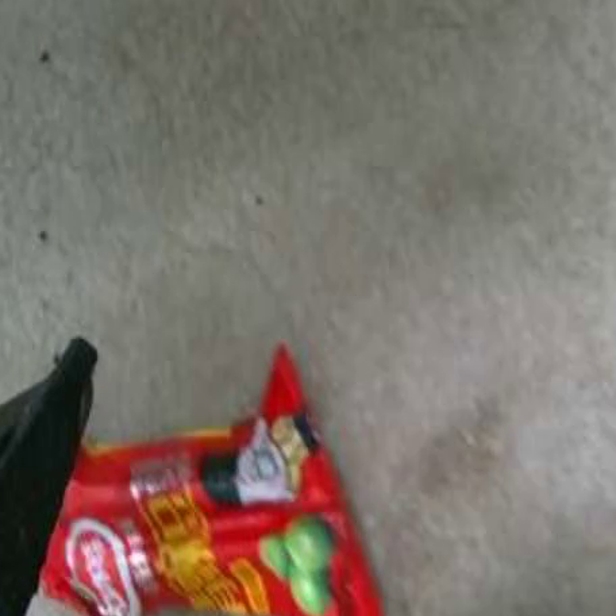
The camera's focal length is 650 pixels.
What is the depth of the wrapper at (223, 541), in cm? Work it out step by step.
Actual span ≈ 7.1 cm
Edge pixels: (64, 602), (344, 495)
Span in the image = √((344 − 64)² + (602 − 495)²) = 300 px
Depth = focal length × actual span ÷ span in the image = 650 × 7.1 ÷ 300 = 15.4 cm
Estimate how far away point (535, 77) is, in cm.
17.3
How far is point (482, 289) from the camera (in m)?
0.17
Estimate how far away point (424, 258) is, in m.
0.17
